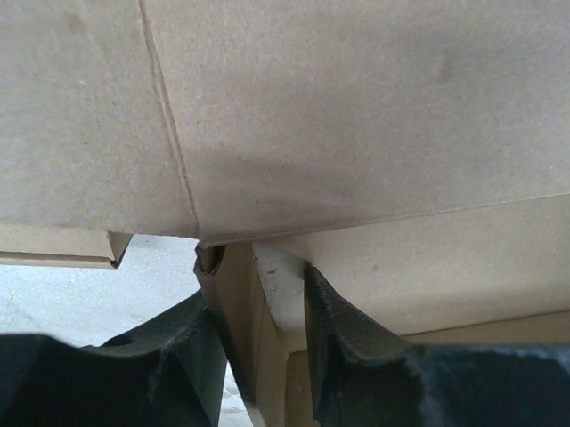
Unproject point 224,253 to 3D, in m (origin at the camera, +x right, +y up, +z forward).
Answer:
(-0.019, -0.011, 0.101)

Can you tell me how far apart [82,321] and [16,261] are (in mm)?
84

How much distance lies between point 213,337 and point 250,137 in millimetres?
59

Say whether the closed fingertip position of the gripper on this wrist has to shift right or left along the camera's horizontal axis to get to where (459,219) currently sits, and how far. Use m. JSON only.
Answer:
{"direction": "right", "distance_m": 0.077}

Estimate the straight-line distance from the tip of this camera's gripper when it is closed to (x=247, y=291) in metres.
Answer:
0.024

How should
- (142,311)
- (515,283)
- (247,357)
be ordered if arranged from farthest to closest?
(142,311), (515,283), (247,357)

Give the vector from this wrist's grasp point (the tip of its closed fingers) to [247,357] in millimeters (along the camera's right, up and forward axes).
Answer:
(-6, -22, -33)

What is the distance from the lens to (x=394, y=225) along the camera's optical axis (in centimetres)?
13.7

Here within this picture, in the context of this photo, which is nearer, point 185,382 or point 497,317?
point 185,382

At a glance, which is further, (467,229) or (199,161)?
(467,229)

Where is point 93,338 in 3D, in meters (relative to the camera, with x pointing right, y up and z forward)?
(-0.124, -0.077, 0.216)

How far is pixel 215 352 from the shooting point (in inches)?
4.08

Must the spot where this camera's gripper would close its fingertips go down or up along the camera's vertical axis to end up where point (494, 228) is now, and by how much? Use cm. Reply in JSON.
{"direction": "up", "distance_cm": 2.0}

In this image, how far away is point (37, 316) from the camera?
0.201 m

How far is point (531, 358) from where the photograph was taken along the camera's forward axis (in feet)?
0.104

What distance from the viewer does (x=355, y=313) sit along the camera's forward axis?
0.092 meters

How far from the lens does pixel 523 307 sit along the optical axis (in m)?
0.176

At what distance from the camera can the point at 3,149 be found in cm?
7.5

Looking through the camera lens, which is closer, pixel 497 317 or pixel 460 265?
pixel 460 265

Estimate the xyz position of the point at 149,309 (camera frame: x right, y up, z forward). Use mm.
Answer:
(-83, -55, 204)

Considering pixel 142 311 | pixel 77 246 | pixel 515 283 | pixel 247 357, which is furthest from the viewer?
pixel 142 311

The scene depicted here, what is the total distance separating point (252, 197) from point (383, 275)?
90mm

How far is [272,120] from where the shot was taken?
7.8 centimetres

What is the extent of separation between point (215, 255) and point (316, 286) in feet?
0.126

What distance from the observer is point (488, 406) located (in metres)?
0.029

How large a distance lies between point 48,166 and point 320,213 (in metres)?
0.065
